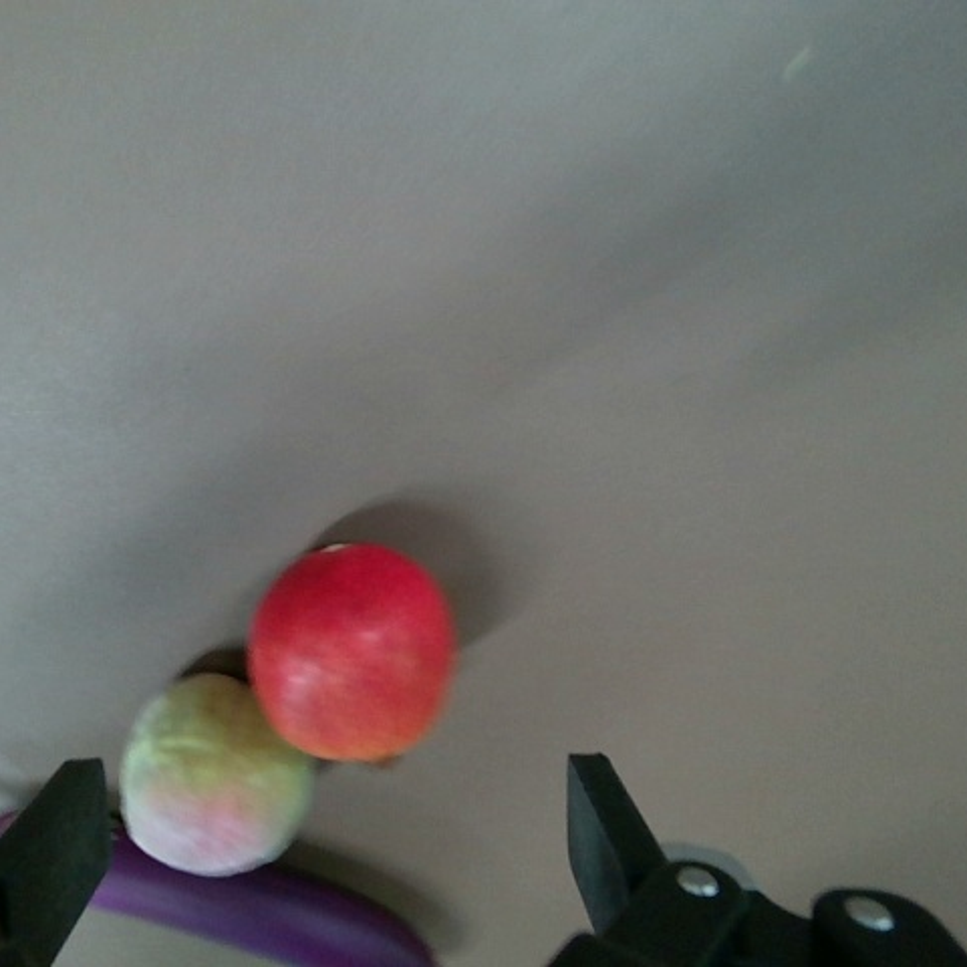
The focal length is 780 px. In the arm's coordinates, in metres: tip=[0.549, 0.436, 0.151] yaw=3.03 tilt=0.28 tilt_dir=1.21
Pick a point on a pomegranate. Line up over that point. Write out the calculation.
Pomegranate: pixel (349, 647)
Where the gripper would land: (385, 486)
Gap right in the image ≈ -0.008 m
Gap up in the image ≈ -0.035 m
Image right, in the arm's axes = (cos(yaw), sin(yaw)) = (cos(3.03), sin(3.03)) = (-0.994, 0.111)
Image up, in the arm's axes = (-sin(yaw), cos(yaw)) = (-0.111, -0.994)
Move = gap right × image right + gap up × image up = -0.008 × (-0.994, 0.111) + (-0.035) × (-0.111, -0.994) = (0.012, 0.034) m
New position = tip + move = (0.549, 0.436) + (0.012, 0.034) = (0.561, 0.470) m
Distance to move = √(0.012² + 0.034²) = 0.036 m
Already lined up (within 0.02 m)? 0.036 ≥ 0.02, so no
